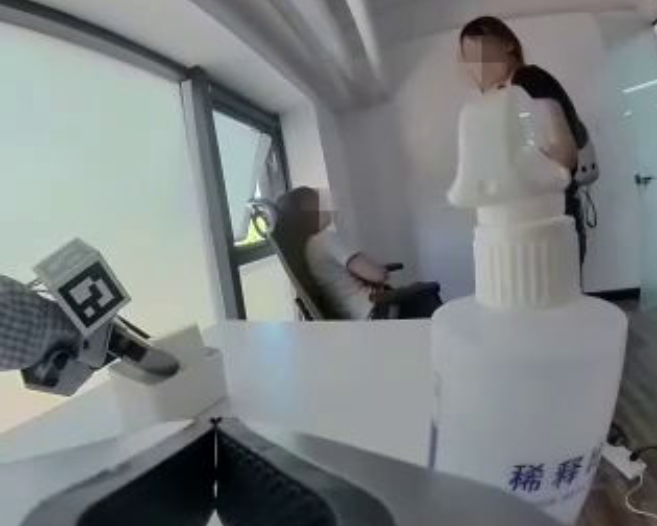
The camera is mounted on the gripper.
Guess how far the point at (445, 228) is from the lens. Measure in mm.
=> It's 2970 millimetres away.
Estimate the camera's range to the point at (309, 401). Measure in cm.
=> I'd say 42.8 centimetres.
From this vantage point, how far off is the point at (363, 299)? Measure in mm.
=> The point at (363, 299) sits about 1324 millimetres away.
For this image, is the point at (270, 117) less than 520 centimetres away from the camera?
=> yes
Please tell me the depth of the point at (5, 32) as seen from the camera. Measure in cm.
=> About 47.9 centimetres from the camera.
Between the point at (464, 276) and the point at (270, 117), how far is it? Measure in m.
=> Close to 2.169 metres.
